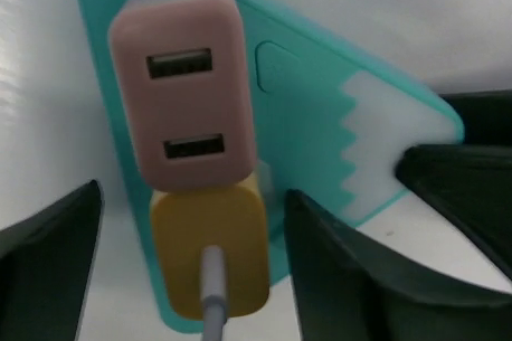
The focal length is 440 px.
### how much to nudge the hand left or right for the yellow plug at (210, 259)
0.6 centimetres to the right.

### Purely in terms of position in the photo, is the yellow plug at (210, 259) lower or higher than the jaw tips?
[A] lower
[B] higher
A

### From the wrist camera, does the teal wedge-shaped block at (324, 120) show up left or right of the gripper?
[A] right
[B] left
A

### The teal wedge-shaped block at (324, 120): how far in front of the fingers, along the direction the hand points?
1.4 centimetres.

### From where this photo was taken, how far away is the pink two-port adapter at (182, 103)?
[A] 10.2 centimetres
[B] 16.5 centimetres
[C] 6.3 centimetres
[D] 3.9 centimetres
A

